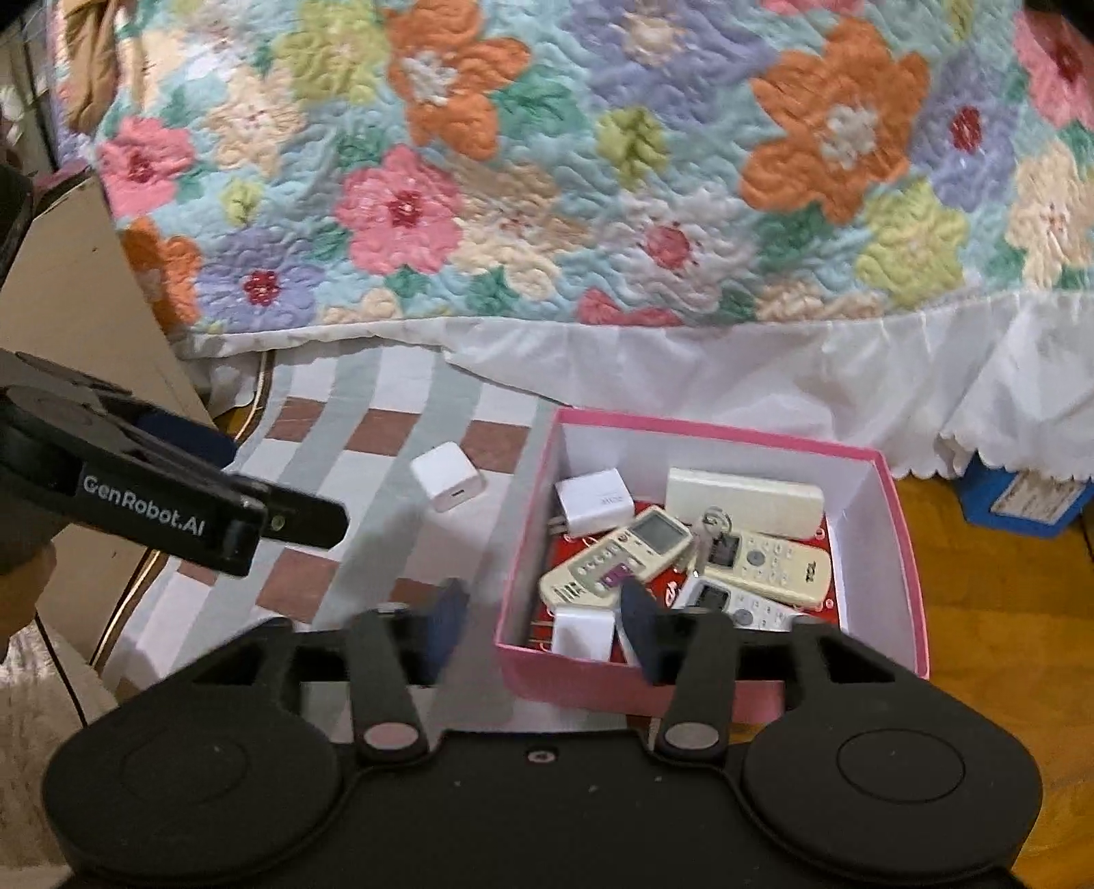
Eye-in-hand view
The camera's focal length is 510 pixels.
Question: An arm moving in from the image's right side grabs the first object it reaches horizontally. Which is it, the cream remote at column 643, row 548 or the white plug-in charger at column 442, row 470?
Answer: the cream remote

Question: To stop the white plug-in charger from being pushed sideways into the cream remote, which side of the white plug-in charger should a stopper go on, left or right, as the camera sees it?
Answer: right

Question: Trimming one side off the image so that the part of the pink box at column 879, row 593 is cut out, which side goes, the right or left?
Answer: right

